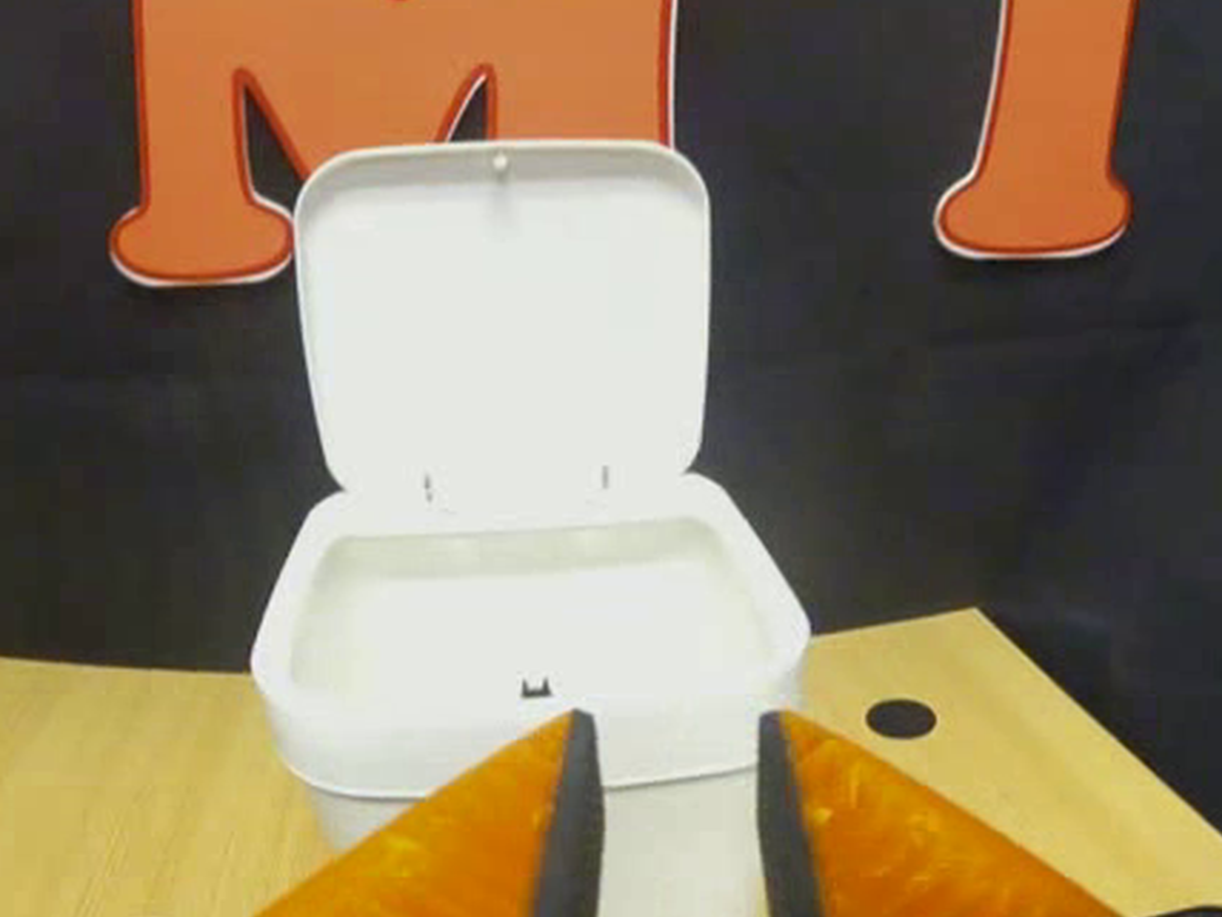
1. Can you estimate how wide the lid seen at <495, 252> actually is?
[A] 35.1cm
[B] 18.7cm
[B] 18.7cm
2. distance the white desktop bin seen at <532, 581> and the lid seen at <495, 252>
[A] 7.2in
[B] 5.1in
[A] 7.2in
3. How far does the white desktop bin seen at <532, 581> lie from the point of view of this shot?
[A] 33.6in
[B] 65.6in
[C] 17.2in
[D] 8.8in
[C] 17.2in
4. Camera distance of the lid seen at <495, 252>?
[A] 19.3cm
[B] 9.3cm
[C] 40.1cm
[C] 40.1cm
